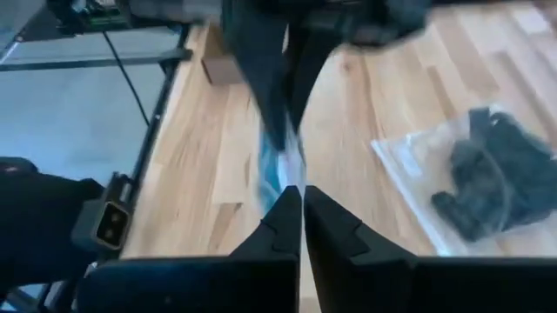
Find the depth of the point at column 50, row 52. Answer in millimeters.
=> 1878
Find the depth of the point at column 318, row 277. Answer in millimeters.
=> 84
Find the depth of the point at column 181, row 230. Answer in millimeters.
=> 327
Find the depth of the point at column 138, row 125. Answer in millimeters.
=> 1440
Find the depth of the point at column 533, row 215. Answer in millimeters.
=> 271
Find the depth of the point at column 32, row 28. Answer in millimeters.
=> 2074
